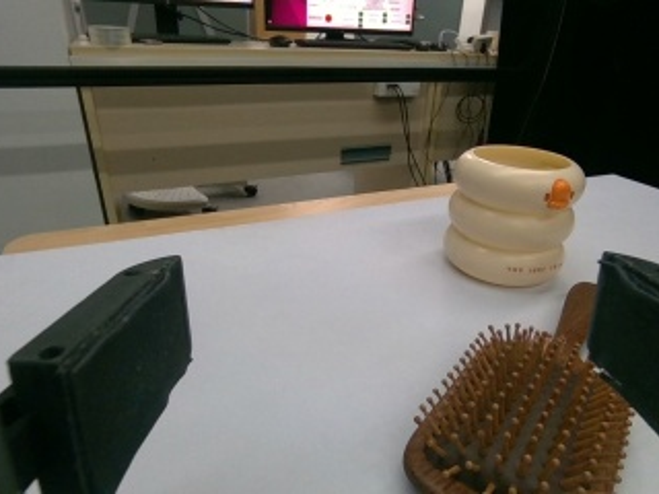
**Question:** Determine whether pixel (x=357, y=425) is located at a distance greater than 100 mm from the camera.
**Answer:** Yes

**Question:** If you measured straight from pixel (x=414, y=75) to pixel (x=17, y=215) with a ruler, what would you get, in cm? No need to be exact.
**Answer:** Going straight from pixel (x=414, y=75) to pixel (x=17, y=215) covers 120 cm.

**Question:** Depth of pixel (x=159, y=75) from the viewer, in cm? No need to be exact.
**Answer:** Along the camera's viewing axis, pixel (x=159, y=75) is 102 cm out.

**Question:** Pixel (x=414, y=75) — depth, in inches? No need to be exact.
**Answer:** Pixel (x=414, y=75) is at a depth of 52 in.

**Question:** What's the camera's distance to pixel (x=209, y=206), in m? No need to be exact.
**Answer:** From where the picture was taken, pixel (x=209, y=206) is about 2.04 m away.

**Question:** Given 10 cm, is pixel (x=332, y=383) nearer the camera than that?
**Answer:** No

